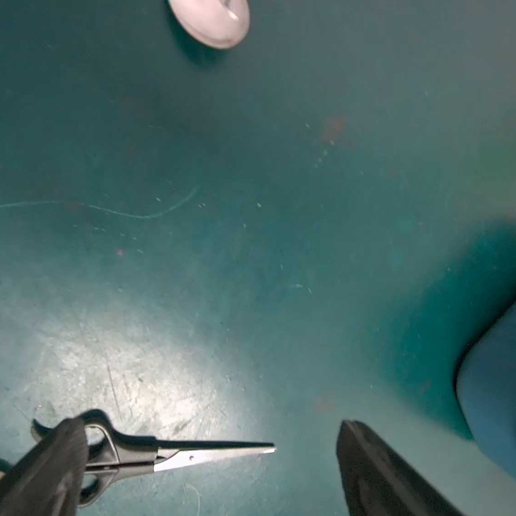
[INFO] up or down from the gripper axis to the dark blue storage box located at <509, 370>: down
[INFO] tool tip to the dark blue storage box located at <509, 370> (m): 0.28
